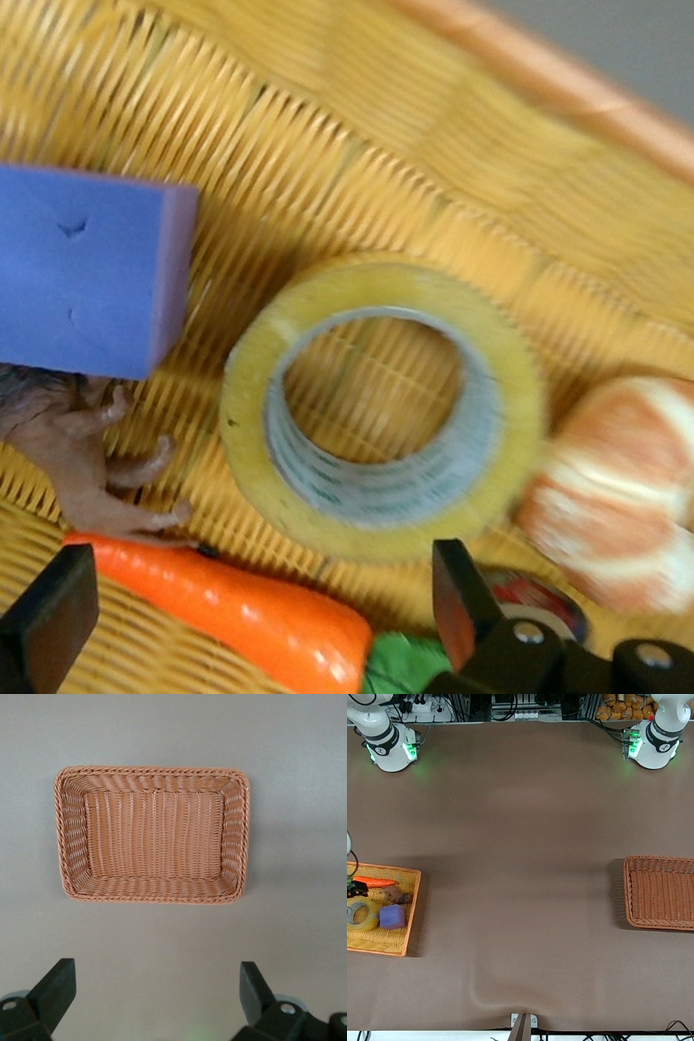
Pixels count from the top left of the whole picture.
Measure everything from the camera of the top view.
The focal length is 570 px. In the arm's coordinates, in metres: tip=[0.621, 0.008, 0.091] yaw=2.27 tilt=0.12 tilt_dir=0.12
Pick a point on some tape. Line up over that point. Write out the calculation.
Tape: at (380, 410)
Where the gripper would land: (277, 493)
Error right in the picture ≈ 0.038 m
Error up in the picture ≈ 0.015 m
Picture right, in the arm's axes = (cos(yaw), sin(yaw)) = (cos(2.27), sin(2.27)) = (-0.644, 0.765)
Picture up, in the arm's axes = (-sin(yaw), cos(yaw)) = (-0.765, -0.644)
Move = error right · picture right + error up · picture up = 0.038 · (-0.644, 0.765) + 0.015 · (-0.765, -0.644) = (-0.036, 0.019) m
New position = tip + move = (0.621, 0.008) + (-0.036, 0.019) = (0.585, 0.027) m
Length of the move = √((-0.036)² + 0.019²) = 0.041 m
Lined up before the move (within 0.02 m)? 0.041 ≥ 0.02, so no
